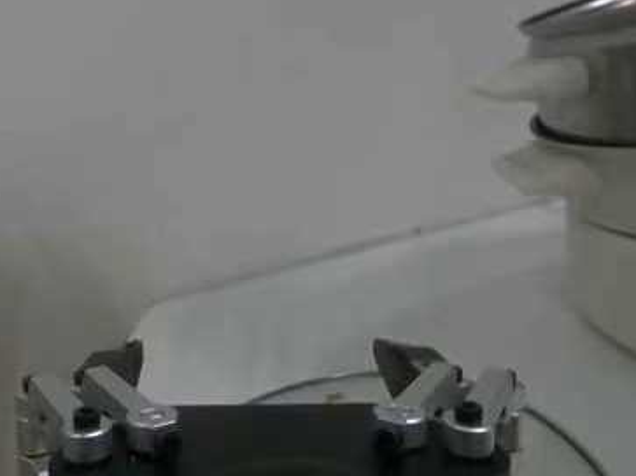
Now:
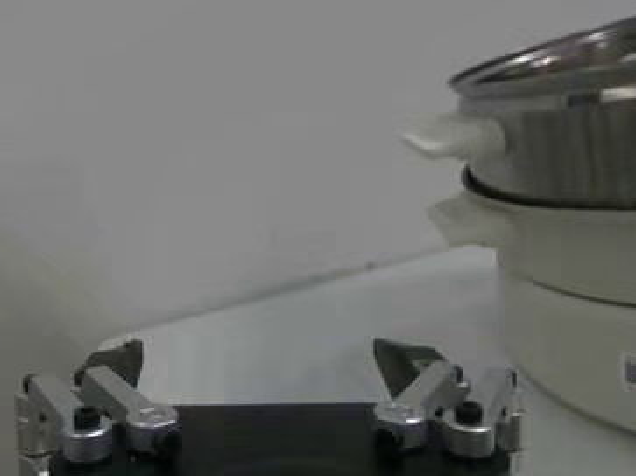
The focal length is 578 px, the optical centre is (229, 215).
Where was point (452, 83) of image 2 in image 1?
[521, 26]
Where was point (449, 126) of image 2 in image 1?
[522, 69]
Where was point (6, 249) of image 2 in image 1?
[50, 216]
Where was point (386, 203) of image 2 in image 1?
[437, 166]
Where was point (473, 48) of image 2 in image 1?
[532, 0]
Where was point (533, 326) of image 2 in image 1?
[610, 279]
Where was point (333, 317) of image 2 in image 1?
[385, 281]
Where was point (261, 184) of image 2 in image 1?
[308, 147]
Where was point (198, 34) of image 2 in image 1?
out of view
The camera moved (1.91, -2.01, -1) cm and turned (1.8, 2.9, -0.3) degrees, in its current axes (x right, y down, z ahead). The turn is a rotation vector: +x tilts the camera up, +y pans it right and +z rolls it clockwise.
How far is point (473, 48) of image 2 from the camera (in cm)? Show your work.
Match in image 1: (532, 0)
Lens distortion: small
Without the rotation = (532, 0) rotated by (-1.8, -2.9, 0.3) degrees = (494, 27)
Disparity in x = 494 − 473 = 21 px
Pixels from centre = 494 − 229 = 265 px
Depth = (focal length × move right − pixels from centre × move ahead) ÷ disparity = (578 × 1.91 − 265 × (-1)) ÷ 21 = (1103.98 − (-265)) ÷ 21 = 1368.98 ÷ 21 = 65.2 cm
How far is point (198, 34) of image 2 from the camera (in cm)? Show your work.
Match in image 1: out of view, so can't triangulate
Depth by eye ≈ 66.3 cm
